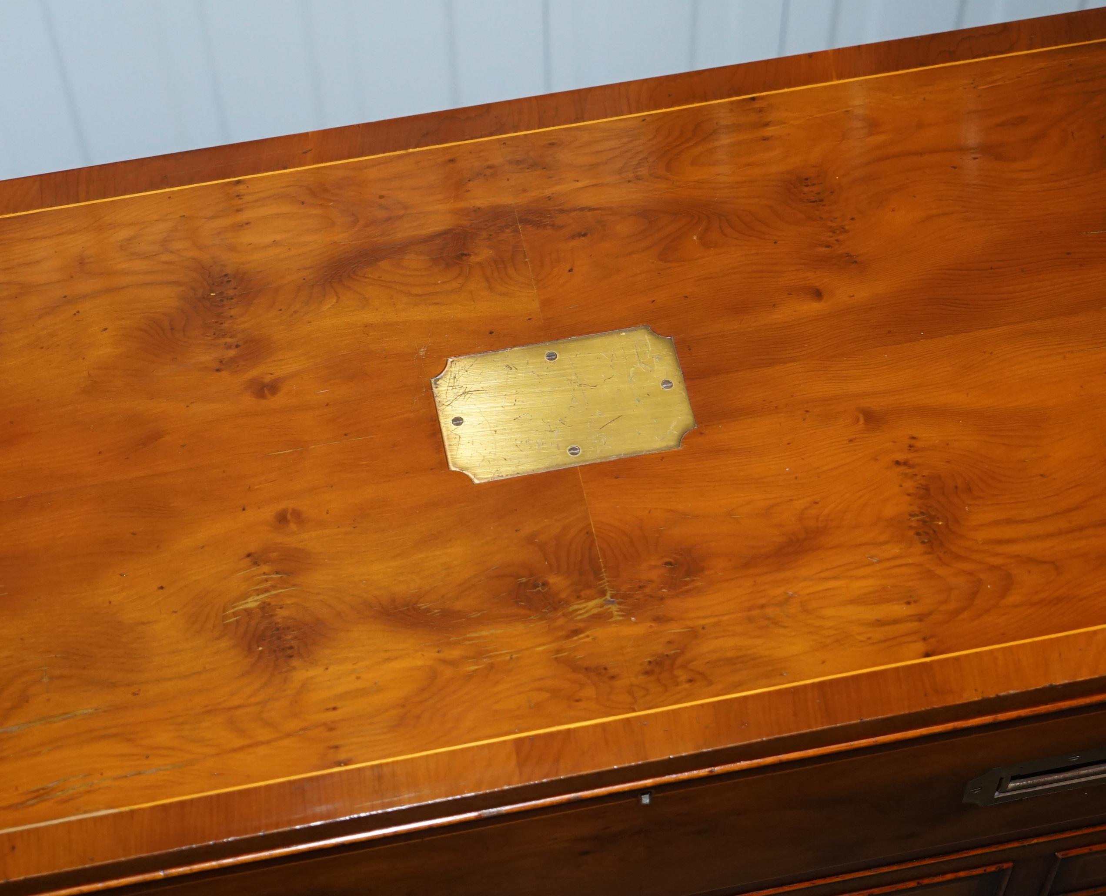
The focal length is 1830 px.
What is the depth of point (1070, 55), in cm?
99.2
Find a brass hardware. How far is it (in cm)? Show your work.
Location: (563, 404)
Edges: (439, 421), (685, 386)
Size in the image = √((685 - 439)² + (421 - 386)²) = 248 px
Physical size ≈ 12.0 cm
Depth = focal length · physical size / size in the image = 1830 · 12.0 / 248 = 88.5 cm
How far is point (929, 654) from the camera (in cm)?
79.7
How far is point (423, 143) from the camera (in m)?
0.960
